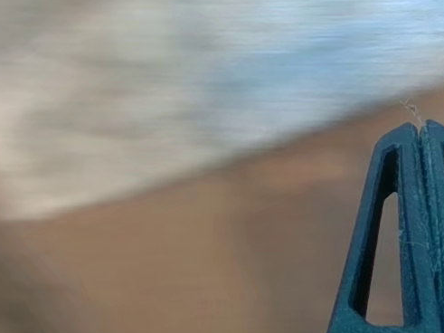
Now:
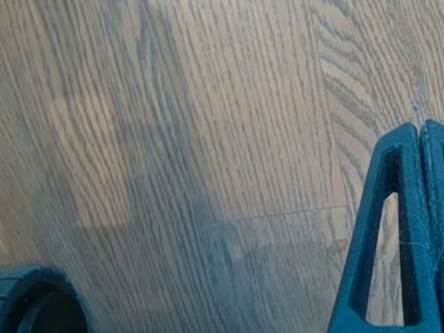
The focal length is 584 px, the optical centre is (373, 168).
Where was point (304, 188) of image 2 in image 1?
out of view
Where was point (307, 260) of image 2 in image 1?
out of view
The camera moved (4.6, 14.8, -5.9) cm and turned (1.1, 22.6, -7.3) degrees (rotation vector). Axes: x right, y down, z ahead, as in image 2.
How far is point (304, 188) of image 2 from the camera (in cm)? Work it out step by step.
Same point in image 1: out of view, so can't triangulate
Depth by eye ≈ 50.0 cm
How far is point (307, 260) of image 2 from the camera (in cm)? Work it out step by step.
Same point in image 1: out of view, so can't triangulate
Depth by eye ≈ 53.1 cm
